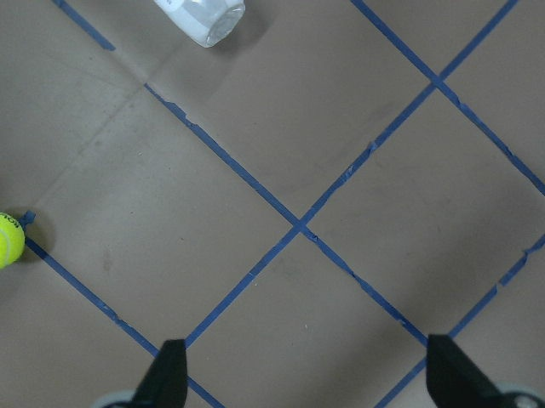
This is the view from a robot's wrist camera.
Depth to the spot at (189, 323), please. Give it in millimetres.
491 mm
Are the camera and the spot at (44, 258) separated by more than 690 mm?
No
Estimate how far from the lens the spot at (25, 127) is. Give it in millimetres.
465 mm
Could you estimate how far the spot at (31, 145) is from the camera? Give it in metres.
0.467 m
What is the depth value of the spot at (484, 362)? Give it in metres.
0.504 m
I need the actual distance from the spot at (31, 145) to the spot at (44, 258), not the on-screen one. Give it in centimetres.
13.8 cm
